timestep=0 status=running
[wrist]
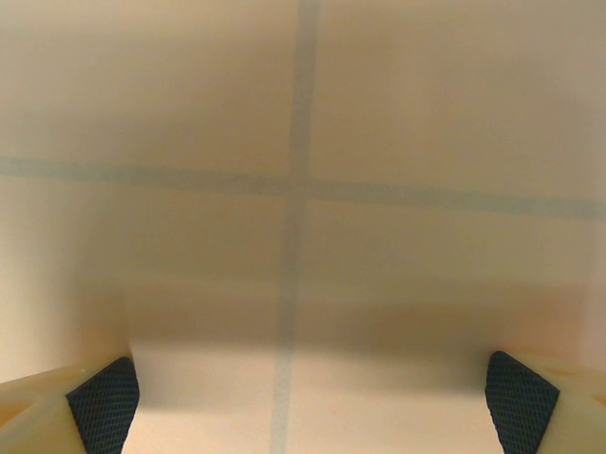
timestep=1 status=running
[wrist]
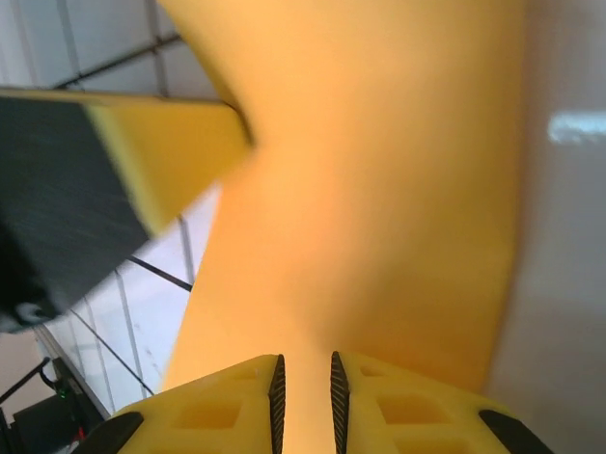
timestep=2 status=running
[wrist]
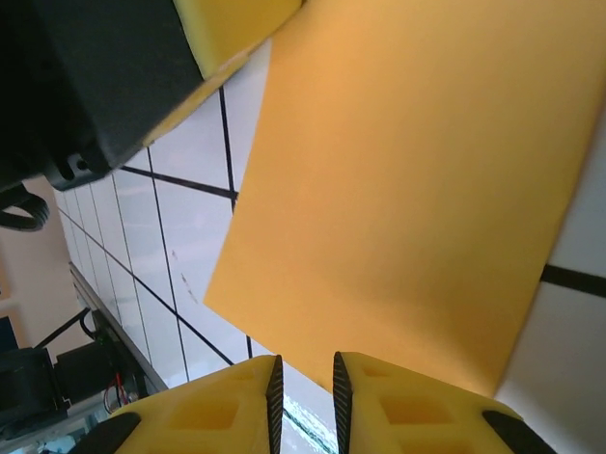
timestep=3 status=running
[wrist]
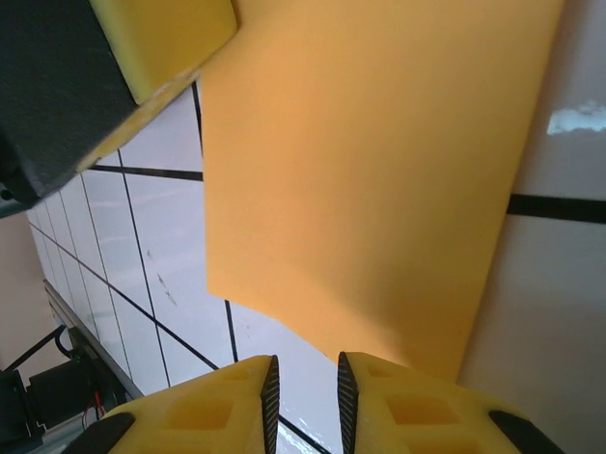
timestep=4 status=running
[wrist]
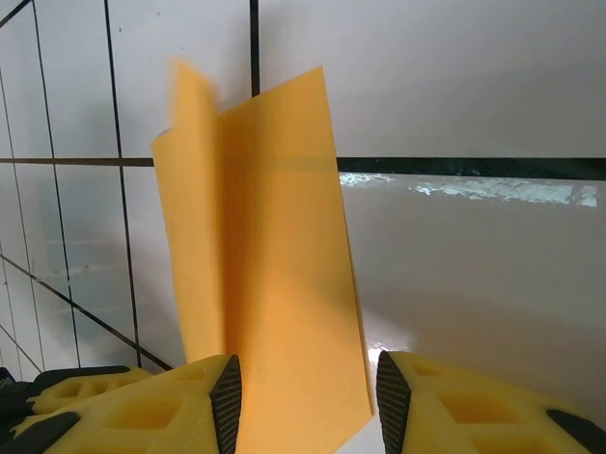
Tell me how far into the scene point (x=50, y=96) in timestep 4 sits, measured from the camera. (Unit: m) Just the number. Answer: 0.238
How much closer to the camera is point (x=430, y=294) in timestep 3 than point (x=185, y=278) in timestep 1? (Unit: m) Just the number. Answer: 0.084
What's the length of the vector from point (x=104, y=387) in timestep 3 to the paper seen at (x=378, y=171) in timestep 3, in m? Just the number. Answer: 0.448
